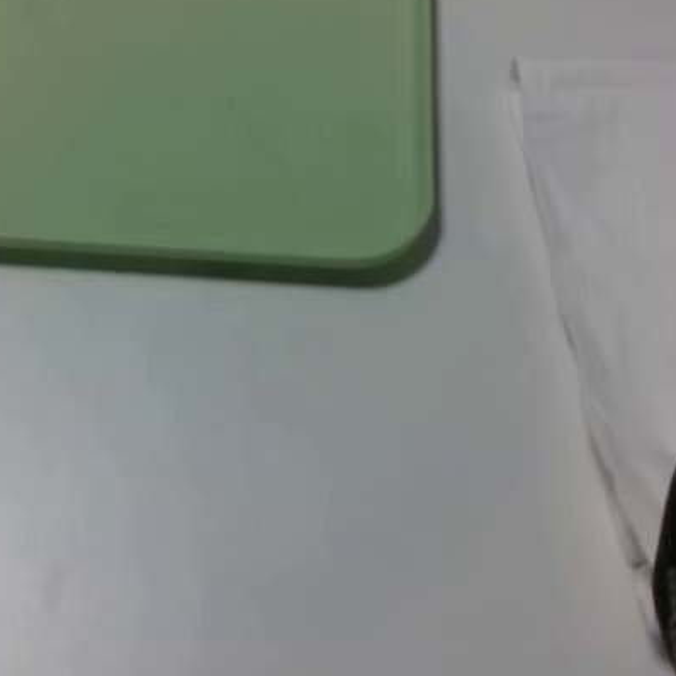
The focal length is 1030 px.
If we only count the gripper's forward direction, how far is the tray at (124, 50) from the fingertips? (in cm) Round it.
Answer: 31 cm in the pointing direction.
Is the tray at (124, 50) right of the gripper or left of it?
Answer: Pretty sure it's left.
